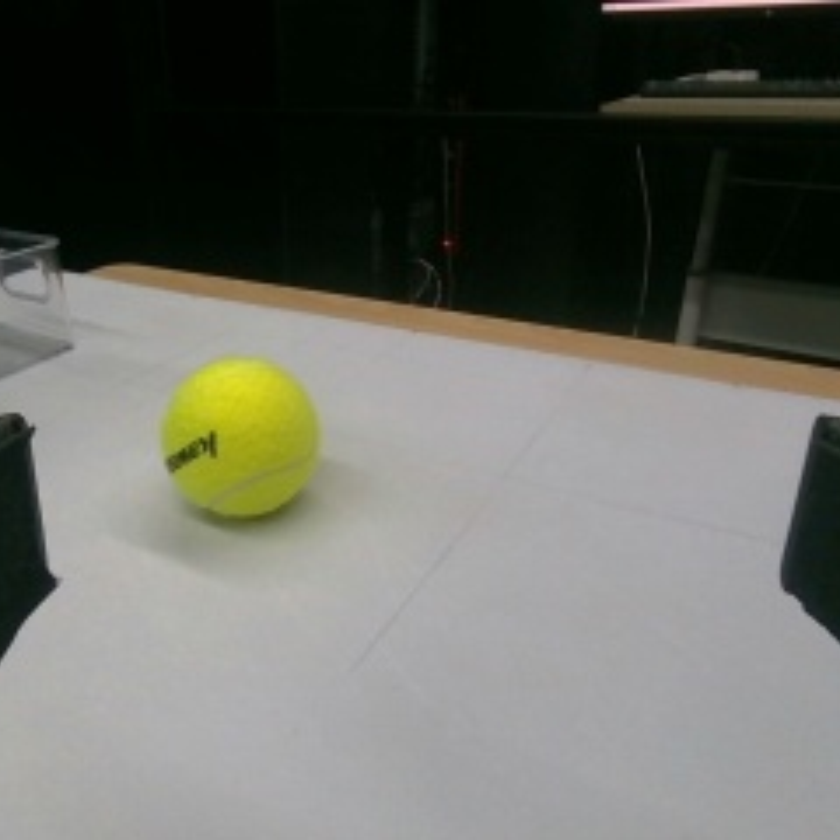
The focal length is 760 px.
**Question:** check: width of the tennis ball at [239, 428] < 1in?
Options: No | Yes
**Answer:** No

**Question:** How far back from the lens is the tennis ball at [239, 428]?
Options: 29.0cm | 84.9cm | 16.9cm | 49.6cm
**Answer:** 29.0cm

